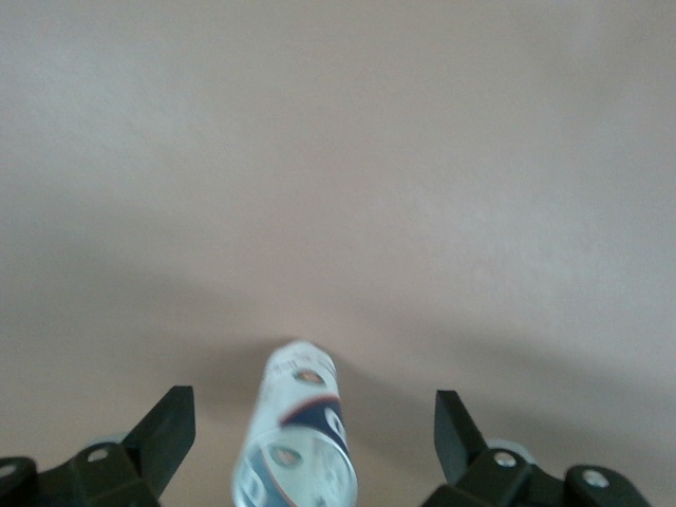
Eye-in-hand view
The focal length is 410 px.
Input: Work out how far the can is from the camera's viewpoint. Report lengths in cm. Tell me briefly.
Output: Measured from the camera, the can is 25.7 centimeters away.
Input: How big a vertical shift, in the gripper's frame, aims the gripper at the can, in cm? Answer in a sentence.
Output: From the hand camera's perspective, the can is offset from the gripper centerline by 6.9 centimeters down.
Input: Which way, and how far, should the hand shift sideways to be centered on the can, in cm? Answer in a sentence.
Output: The horizontal offset in the image from the tool tip to the can is 3.0 centimeters to the left.
